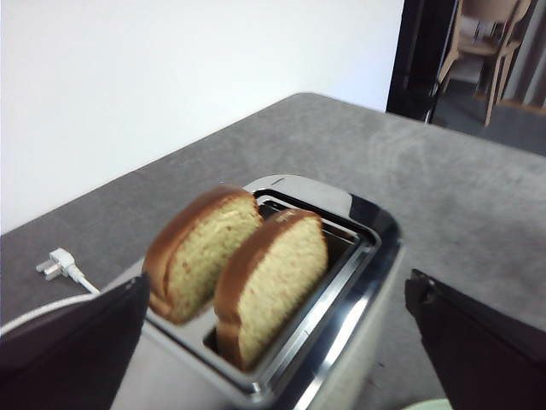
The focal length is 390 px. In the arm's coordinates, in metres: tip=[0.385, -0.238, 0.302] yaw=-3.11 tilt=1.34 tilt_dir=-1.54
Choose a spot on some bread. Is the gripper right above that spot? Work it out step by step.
Bread: pixel (278, 282)
Where the gripper would land: below the image
Error right in the image ≈ -0.001 m
Error up in the image ≈ 0.085 m
Image right, in the arm's axes = (cos(yaw), sin(yaw)) = (cos(-3.11), sin(-3.11)) = (-1.000, -0.032)
Image up, in the arm's axes = (-sin(yaw), cos(yaw)) = (0.032, -1.000)
Move = error right × image right + error up × image up = -0.001 × (-1.000, -0.032) + 0.085 × (0.032, -1.000) = (0.004, -0.085) m
Goal = tip + move = (0.385, -0.238) + (0.004, -0.085) = (0.389, -0.323) m
Length of the move = √(0.004² + (-0.085)²) = 0.085 m
Lined up (within 0.02 m)? 0.085 ≥ 0.02, so no
